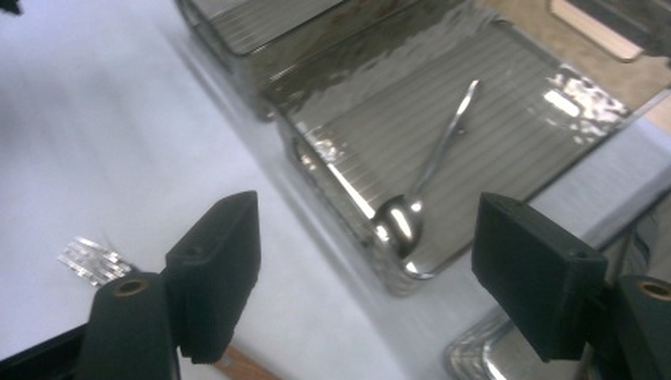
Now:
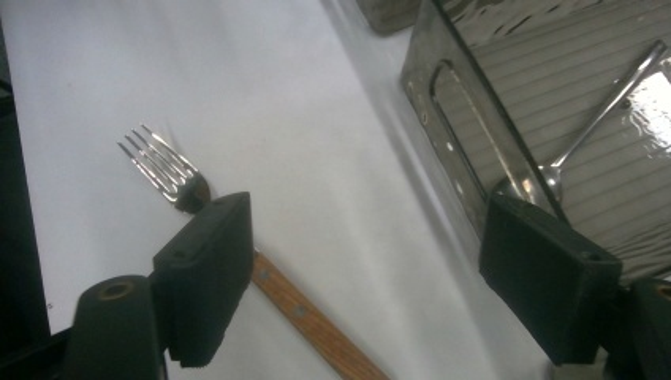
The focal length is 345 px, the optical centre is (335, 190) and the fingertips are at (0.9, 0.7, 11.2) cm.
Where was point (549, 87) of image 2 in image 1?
[403, 131]
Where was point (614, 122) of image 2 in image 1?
[457, 146]
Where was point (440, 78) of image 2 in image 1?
[300, 149]
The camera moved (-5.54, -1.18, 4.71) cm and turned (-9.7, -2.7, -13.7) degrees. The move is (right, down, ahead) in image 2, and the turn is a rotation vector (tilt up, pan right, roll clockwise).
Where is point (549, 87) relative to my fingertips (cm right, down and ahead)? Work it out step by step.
Same point in image 1: (403, 131)
Lens distortion: small
With the camera's turn undone = (403, 131) rotated by (9.7, 2.7, 13.7) degrees = (443, 89)
Parallax in x = 443 - 549 = -106 px
Pixels from centre = 443 - 335 = 108 px
Depth = (focal length * move right - pixels from centre * move ahead) / parallax = (345 * (-5.54) - 108 * 4.71) / (-106) = (-1911.3 - 508.68) / (-106) = -2419.98 / (-106) = 22.8 cm
Right of the camera: about 14.3 cm
Down from the camera: about -6.8 cm
Offset = (right, down, depth) - fingertips = (14.3, -6.8, 22.8) - (0.9, 0.7, 11.2) = (13.4, -7.5, 11.6) cm
Between the fingers? no
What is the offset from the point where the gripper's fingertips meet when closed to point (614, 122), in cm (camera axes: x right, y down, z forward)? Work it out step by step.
Same point in image 1: (457, 146)
Lens distortion: small
With the camera's turn undone = (457, 146) rotated by (9.7, 2.7, 13.7) degrees = (494, 118)
Parallax in x = 494 - 614 = -120 px
Pixels from centre = 494 - 335 = 159 px
Depth = (focal length * move right - pixels from centre * move ahead) / parallax = (345 * (-5.54) - 159 * 4.71) / (-120) = (-1911.3 - 748.89) / (-120) = -2660.19 / (-120) = 22.2 cm
Right of the camera: about 18.2 cm
Down from the camera: about -4.4 cm
Offset = (right, down, depth) - fingertips = (18.2, -4.4, 22.2) - (0.9, 0.7, 11.2) = (17.3, -5.1, 11.0) cm
Between the fingers? no
